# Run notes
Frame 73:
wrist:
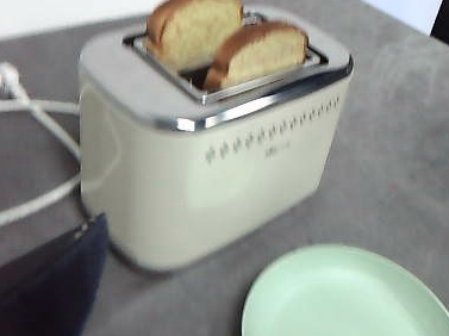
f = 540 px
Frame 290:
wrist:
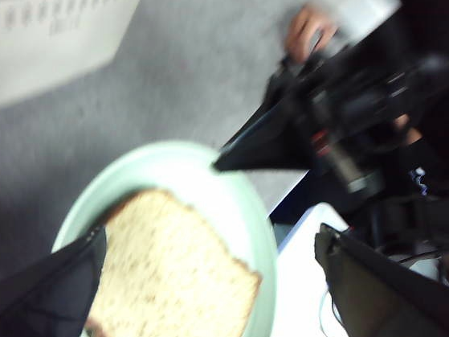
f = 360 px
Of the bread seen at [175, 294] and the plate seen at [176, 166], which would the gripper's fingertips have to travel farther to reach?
the plate
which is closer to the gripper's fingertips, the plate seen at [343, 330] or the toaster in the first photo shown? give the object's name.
the toaster
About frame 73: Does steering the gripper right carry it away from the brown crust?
yes
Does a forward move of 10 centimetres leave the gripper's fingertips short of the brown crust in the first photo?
yes
